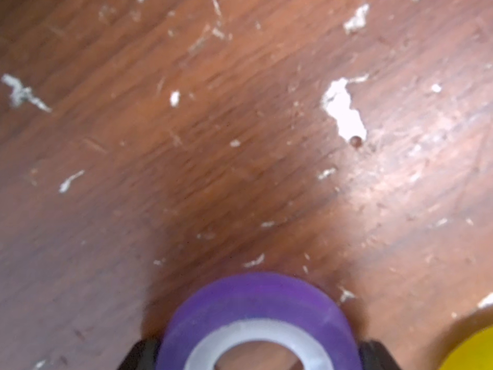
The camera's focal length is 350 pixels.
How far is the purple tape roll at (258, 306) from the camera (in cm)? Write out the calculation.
Real size ≈ 4.8 cm
Edge pixels: (158, 354), (358, 354)
Size in pixels = 358 - 158 = 200 px
Distance from the camera = focal length * real size / size in pixels = 350 * 4.8 / 200 = 8.4 cm
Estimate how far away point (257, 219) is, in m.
0.083
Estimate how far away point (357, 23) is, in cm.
7.2
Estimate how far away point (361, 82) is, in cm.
7.6
